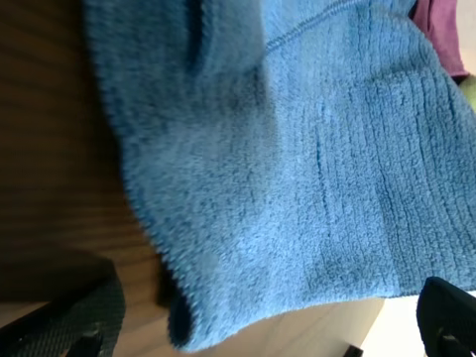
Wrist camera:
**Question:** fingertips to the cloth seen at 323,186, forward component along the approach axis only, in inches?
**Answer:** Something like 3.8 inches.

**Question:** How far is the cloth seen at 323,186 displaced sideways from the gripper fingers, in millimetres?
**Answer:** Close to 33 millimetres right.

